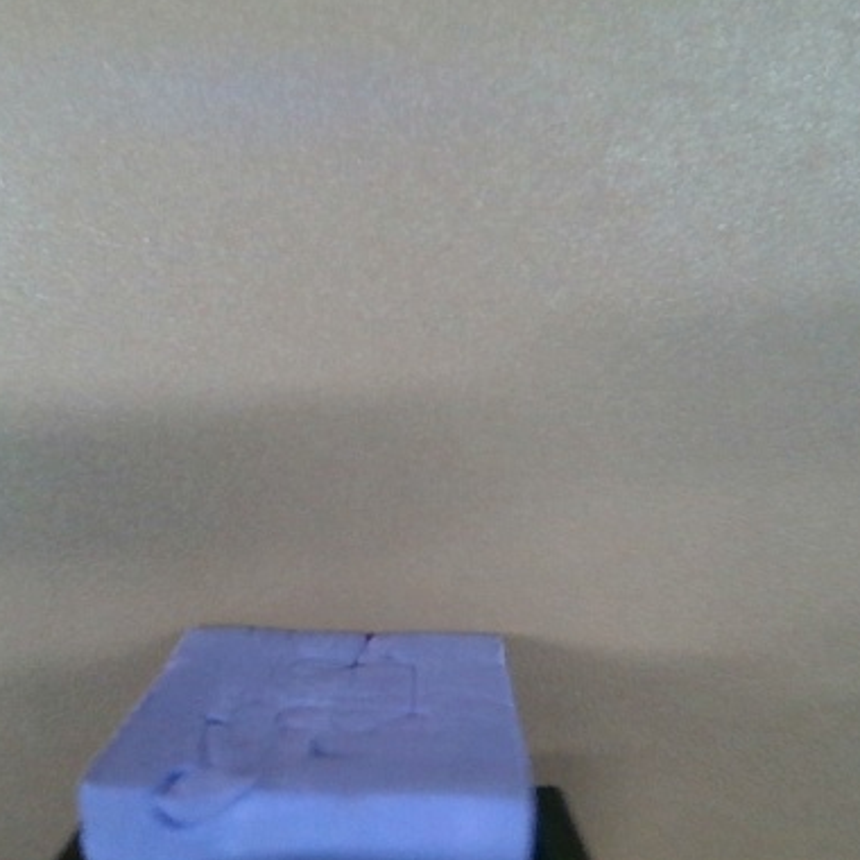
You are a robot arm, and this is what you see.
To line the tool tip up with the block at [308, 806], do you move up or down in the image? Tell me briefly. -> In the picture, up.
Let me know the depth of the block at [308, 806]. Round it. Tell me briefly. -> 12 cm from the camera.
